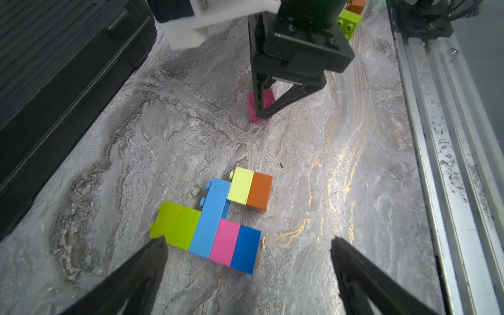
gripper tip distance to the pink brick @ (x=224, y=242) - 0.07 metres
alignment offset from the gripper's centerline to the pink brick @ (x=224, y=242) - 0.02 metres to the left; 0.05 metres down
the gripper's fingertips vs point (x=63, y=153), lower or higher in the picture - lower
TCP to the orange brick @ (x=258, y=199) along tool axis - 0.06 metres
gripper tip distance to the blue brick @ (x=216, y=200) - 0.08 metres
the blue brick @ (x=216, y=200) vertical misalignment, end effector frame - 0.03 metres down
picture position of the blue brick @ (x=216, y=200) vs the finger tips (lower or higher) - higher
